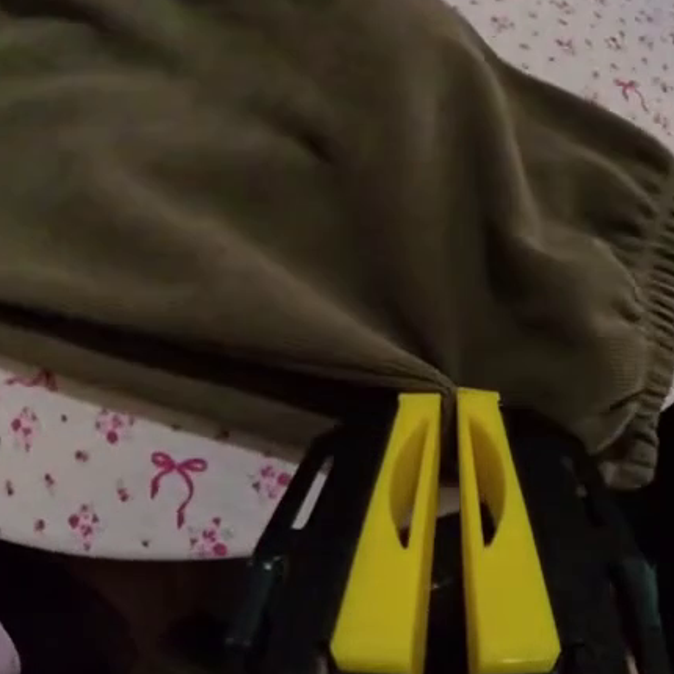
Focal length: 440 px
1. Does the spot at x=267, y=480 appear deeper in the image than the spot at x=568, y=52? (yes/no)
no
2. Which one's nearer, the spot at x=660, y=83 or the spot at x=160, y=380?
the spot at x=160, y=380
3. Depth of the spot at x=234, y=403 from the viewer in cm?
approx. 18.3 centimeters
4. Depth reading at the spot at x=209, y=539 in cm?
approx. 17.4 centimeters
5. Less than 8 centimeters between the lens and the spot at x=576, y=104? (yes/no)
no
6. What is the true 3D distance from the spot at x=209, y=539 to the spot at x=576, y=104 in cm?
approx. 28.1 centimeters
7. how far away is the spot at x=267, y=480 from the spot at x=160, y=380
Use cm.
approx. 6.3 centimeters
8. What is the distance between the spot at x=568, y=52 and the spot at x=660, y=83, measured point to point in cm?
approx. 8.0 centimeters
